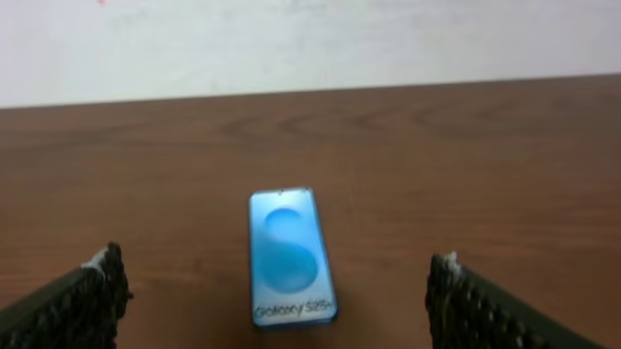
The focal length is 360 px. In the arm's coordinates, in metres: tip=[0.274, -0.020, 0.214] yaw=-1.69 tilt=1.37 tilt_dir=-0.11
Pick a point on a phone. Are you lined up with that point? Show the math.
Phone: pixel (291, 276)
Where the gripper would land, going straight down: below the picture
Error right in the picture ≈ 0.005 m
Error up in the picture ≈ 0.138 m
Picture right, in the arm's axes = (cos(yaw), sin(yaw)) = (cos(-1.69), sin(-1.69)) = (-0.119, -0.993)
Picture up, in the arm's axes = (-sin(yaw), cos(yaw)) = (0.993, -0.119)
Move = error right * picture right + error up * picture up = 0.005 * (-0.119, -0.993) + 0.138 * (0.993, -0.119) = (0.136, -0.021) m
Goal = tip + move = (0.274, -0.020) + (0.136, -0.021) = (0.410, -0.041) m
Distance to move = sqrt(0.136^2 + (-0.021)^2) = 0.138 m
Lined up (within 0.02 m)? 0.138 >= 0.02, so no
